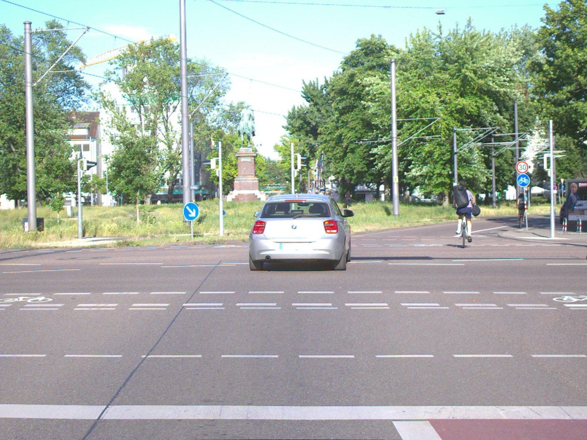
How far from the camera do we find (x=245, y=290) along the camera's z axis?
18.4m

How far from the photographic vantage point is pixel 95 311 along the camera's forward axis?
612 inches

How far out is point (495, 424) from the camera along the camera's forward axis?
8339 mm

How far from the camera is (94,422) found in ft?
27.1

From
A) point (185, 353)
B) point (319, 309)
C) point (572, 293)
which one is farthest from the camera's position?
point (572, 293)

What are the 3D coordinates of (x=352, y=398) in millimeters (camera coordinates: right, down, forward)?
(430, 1298, 9183)

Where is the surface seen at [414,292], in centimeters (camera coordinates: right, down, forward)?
(174, 103, 1809)

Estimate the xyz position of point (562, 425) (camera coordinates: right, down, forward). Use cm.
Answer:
(176, 134, 825)

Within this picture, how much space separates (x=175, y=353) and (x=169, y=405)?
110 inches

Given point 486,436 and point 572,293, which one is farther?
point 572,293

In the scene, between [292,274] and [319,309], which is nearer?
[319,309]

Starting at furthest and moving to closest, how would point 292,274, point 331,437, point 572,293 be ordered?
1. point 292,274
2. point 572,293
3. point 331,437

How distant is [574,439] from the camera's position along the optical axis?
786cm

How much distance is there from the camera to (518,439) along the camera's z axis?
7.84 m

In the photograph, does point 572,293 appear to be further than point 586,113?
No

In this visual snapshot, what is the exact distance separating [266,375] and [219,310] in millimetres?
5096

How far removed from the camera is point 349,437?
781cm

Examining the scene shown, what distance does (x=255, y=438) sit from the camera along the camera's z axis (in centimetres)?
782

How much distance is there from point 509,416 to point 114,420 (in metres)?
2.67

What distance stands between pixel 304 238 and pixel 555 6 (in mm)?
45008

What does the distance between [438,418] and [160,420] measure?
188 cm

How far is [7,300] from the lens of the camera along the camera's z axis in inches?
670

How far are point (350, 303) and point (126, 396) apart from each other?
7190 millimetres
